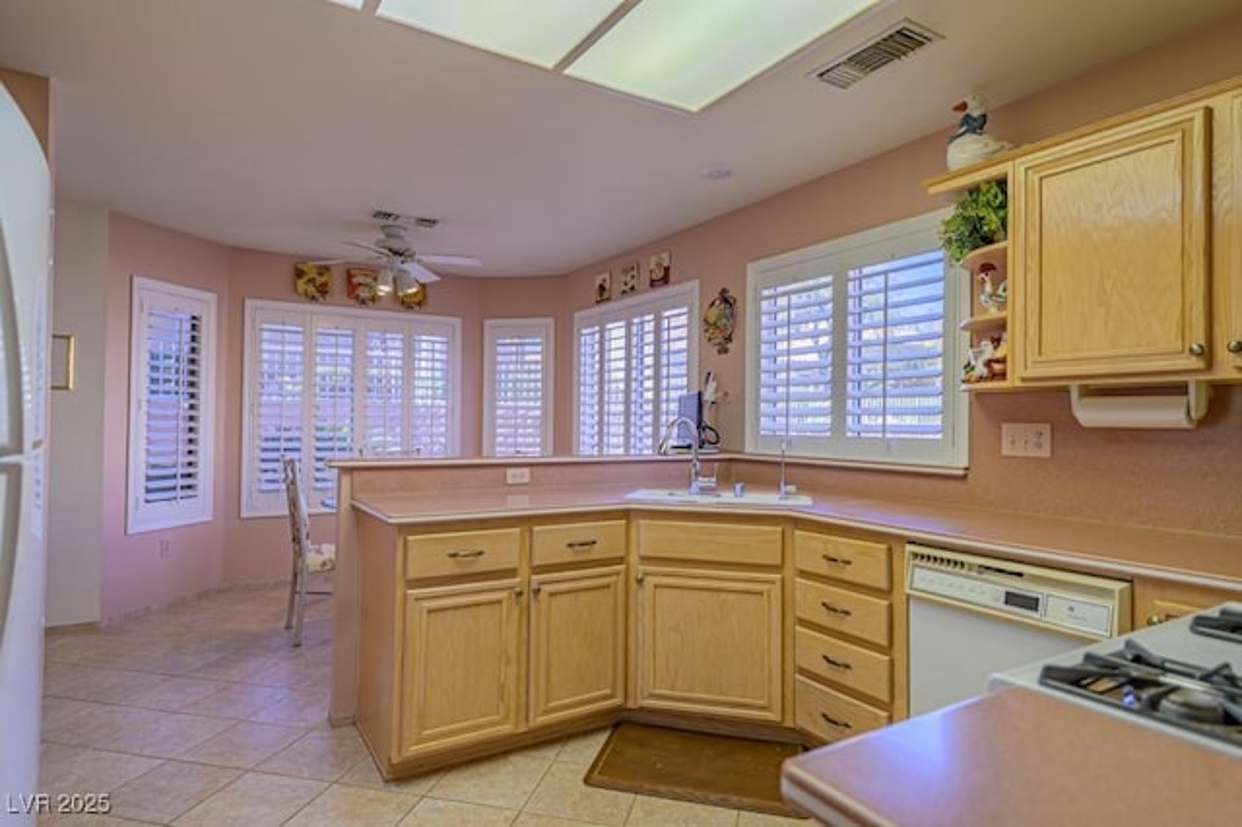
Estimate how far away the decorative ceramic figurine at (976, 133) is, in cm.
250.0
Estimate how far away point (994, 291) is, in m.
2.480
